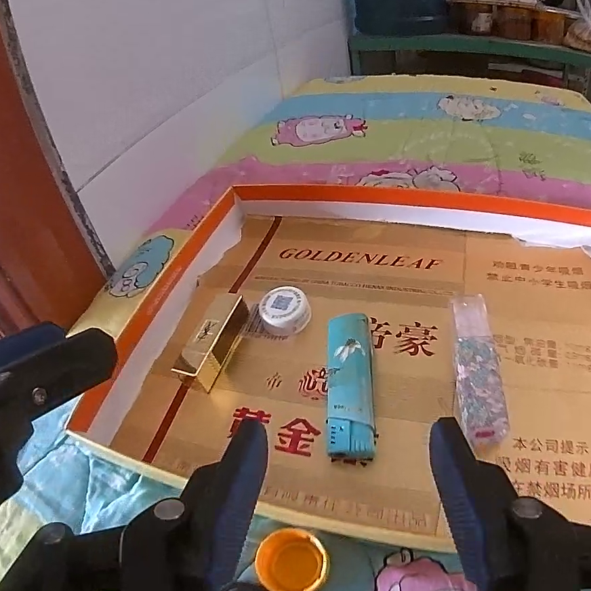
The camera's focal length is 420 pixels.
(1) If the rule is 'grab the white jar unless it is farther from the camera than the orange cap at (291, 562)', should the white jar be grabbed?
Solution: no
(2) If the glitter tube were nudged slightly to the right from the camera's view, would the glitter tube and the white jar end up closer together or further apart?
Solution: further apart
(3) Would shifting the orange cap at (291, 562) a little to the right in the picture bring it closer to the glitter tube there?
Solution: yes
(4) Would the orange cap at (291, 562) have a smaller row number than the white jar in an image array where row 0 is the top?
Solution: no
